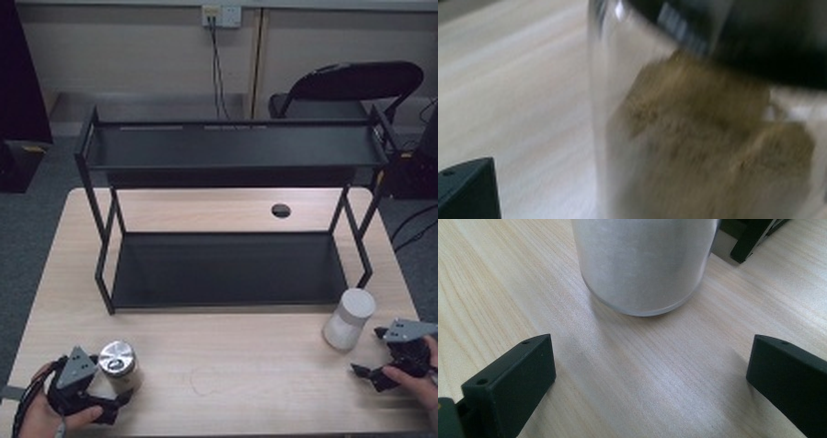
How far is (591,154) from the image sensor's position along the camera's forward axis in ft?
0.488

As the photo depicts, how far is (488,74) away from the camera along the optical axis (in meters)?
0.174

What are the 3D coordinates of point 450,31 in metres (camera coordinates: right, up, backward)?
(-0.091, 0.039, -0.192)

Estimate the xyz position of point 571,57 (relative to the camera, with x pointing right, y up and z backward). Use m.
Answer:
(-0.030, 0.025, -0.183)

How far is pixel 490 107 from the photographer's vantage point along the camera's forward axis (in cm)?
16.2

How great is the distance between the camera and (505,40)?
0.620 ft

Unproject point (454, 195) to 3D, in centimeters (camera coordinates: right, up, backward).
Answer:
(-3.5, -1.7, -7.1)

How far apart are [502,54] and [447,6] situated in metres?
0.050

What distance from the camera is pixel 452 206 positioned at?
0.070 meters

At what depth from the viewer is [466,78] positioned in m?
0.173

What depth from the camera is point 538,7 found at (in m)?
0.205

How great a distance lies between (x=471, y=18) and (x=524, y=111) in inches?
2.81

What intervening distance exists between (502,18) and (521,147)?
3.27 inches

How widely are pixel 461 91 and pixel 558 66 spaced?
45 millimetres

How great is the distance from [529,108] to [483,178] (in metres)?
0.082

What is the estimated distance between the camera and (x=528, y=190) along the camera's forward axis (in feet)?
0.452

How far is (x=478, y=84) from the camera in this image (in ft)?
0.559
